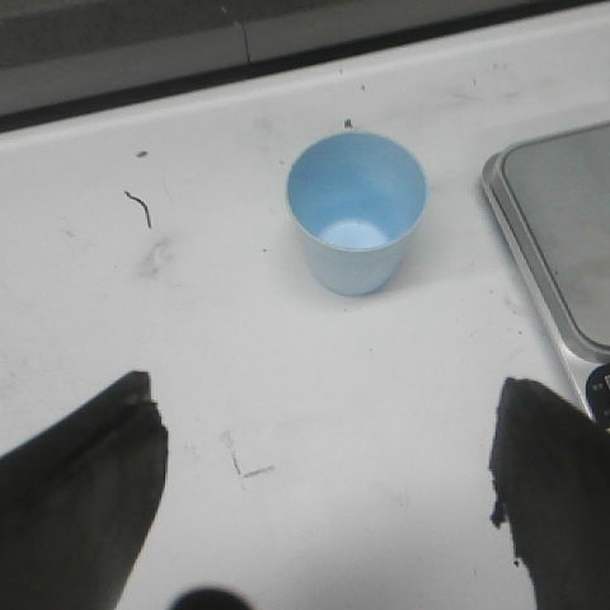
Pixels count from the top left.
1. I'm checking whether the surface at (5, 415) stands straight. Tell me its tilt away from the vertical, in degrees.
90°
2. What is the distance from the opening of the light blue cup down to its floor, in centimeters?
7.5 centimetres
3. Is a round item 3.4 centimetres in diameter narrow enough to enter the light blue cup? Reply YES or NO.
YES
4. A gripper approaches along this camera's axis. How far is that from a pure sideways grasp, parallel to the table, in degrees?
67°
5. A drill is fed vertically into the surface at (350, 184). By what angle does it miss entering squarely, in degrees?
82°
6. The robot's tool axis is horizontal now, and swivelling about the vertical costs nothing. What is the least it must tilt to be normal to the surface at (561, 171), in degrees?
87°
